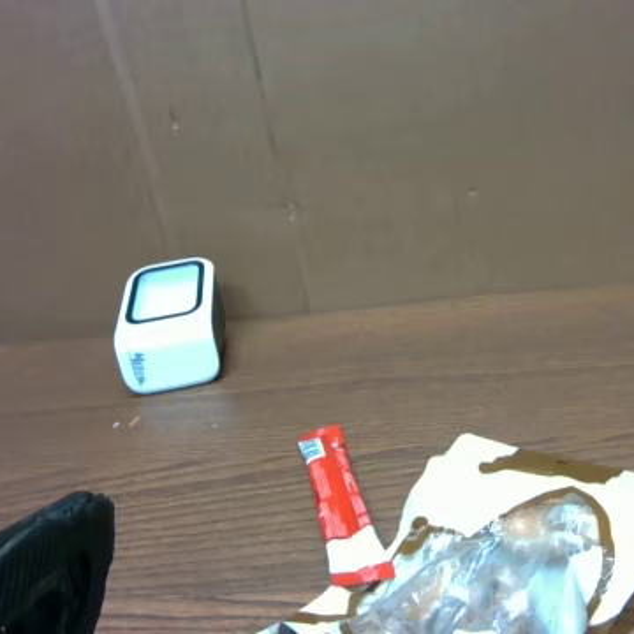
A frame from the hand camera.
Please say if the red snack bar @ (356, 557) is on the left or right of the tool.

Left, judging by the image.

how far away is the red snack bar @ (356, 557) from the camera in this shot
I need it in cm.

It's 30.9 cm away.

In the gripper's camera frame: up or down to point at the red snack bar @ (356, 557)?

Shift down.

